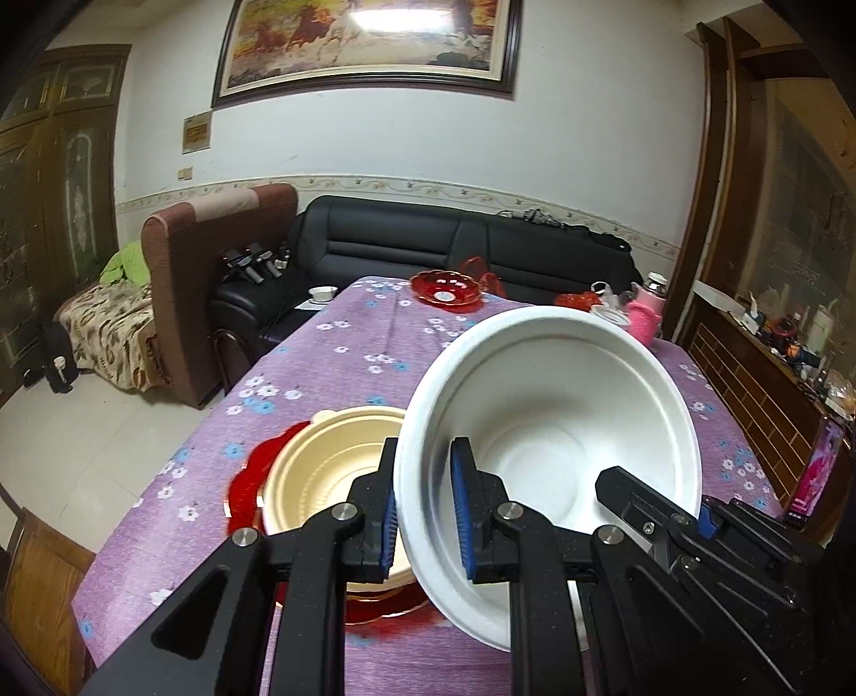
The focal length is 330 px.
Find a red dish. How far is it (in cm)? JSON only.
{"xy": [441, 288], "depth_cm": 77.2}
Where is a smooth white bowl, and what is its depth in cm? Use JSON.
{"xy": [557, 397], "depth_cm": 14.4}
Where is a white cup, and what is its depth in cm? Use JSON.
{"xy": [322, 293], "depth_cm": 146.6}
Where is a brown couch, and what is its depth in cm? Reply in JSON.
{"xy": [185, 237], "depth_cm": 93.8}
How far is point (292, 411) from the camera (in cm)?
37.4
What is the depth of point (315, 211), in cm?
152.8
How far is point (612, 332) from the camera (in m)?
0.126
